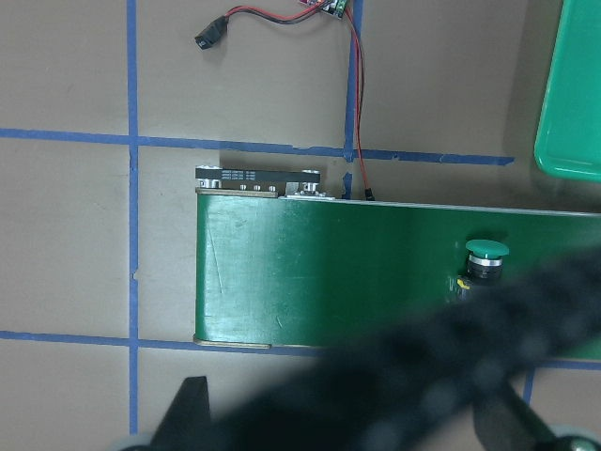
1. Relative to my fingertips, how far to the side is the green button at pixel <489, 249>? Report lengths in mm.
Approximately 162 mm right.
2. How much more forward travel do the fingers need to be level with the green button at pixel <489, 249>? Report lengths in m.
The green button at pixel <489, 249>: 0.255 m.
